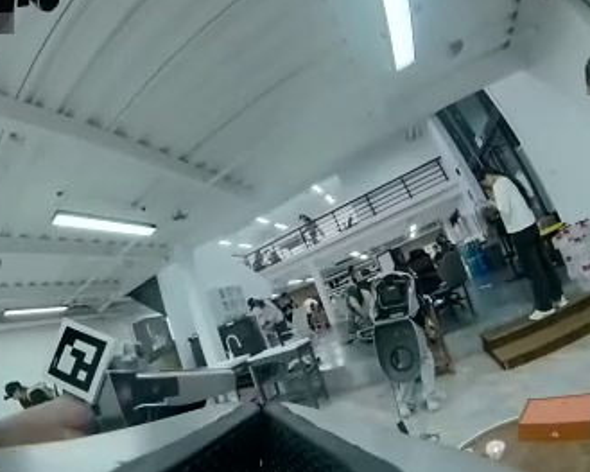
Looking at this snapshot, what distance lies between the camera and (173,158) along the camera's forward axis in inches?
98.57

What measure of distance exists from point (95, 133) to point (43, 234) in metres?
1.890

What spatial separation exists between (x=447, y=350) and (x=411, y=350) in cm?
111.8

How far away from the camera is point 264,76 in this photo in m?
2.112

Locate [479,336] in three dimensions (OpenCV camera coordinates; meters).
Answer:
(2.016, 1.011, 2.542)

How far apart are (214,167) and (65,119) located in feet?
5.451

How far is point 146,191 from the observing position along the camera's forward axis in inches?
110.87

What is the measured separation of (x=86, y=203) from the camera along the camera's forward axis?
2488 mm

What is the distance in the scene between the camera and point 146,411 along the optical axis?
190mm

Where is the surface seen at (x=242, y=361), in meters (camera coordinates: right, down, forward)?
(-0.648, 1.606, 3.177)

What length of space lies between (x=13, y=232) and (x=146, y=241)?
198.7 centimetres

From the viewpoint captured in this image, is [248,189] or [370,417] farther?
[248,189]

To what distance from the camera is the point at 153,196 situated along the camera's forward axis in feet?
9.710

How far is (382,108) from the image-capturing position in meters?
3.111

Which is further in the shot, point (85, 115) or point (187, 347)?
point (187, 347)

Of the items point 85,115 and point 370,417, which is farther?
point 370,417

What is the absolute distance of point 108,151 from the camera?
182.2cm
